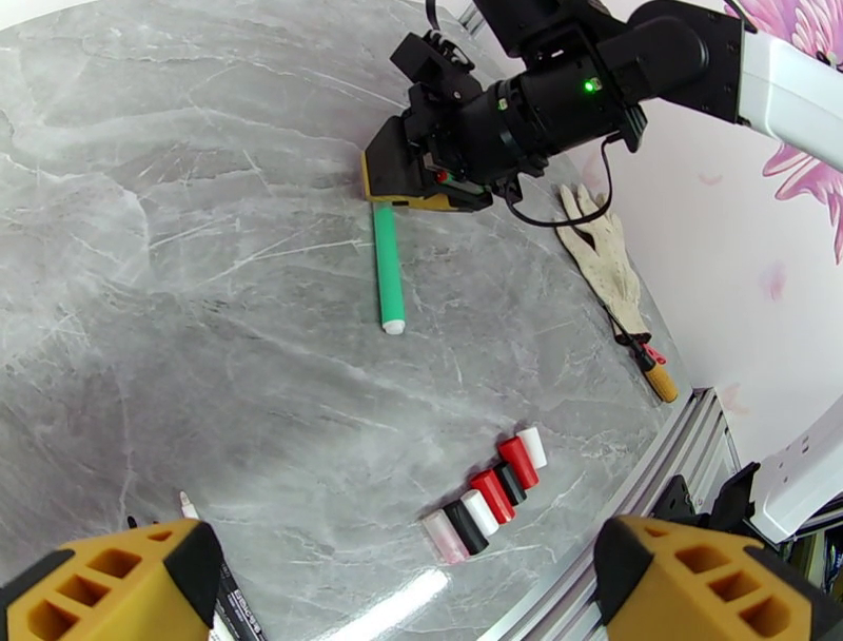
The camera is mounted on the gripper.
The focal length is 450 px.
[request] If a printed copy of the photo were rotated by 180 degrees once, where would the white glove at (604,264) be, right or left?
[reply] Left
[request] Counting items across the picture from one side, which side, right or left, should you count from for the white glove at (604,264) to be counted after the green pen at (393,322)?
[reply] Left
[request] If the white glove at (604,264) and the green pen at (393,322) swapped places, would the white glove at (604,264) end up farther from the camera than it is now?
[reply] No
